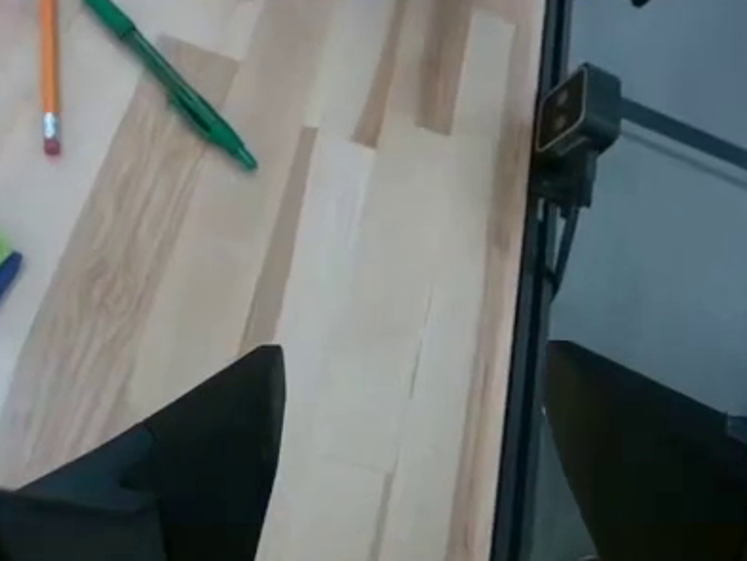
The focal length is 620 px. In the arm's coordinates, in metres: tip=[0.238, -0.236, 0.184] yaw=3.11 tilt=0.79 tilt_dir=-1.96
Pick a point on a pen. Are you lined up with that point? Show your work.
Pen: at (192, 107)
Spot straight below the gripper: (237, 454)
Offset right in the picture ≈ -0.036 m
Offset up in the picture ≈ 0.176 m
Picture right, in the arm's axes = (cos(yaw), sin(yaw)) = (cos(3.11), sin(3.11)) = (-1.000, 0.032)
Picture up, in the arm's axes = (-sin(yaw), cos(yaw)) = (-0.032, -1.000)
Move = offset right × picture right + offset up × picture up = -0.036 × (-1.000, 0.032) + 0.176 × (-0.032, -1.000) = (0.030, -0.177) m
Goal = tip + move = (0.238, -0.236) + (0.030, -0.177) = (0.268, -0.413) m
Length of the move = √(0.030² + (-0.177)²) = 0.180 m
Lined up (within 0.02 m)? 0.180 ≥ 0.02, so no
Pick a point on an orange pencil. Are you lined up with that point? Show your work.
Orange pencil: at (50, 88)
Spot straight below the gripper: (237, 454)
Offset right in the picture ≈ -0.107 m
Offset up in the picture ≈ 0.176 m
Picture right, in the arm's axes = (cos(yaw), sin(yaw)) = (cos(3.11), sin(3.11)) = (-1.000, 0.032)
Picture up, in the arm's axes = (-sin(yaw), cos(yaw)) = (-0.032, -1.000)
Move = offset right × picture right + offset up × picture up = -0.107 × (-1.000, 0.032) + 0.176 × (-0.032, -1.000) = (0.101, -0.179) m
Goal = tip + move = (0.238, -0.236) + (0.101, -0.179) = (0.339, -0.415) m
Length of the move = √(0.101² + (-0.179)²) = 0.206 m
Lined up (within 0.02 m)? 0.206 ≥ 0.02, so no
